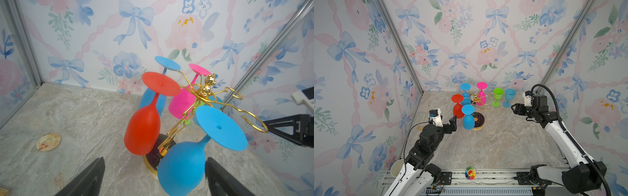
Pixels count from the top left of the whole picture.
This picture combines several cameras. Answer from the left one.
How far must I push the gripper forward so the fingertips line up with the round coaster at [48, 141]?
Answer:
Close to 20 centimeters.
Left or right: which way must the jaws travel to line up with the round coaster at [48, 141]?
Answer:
Left!
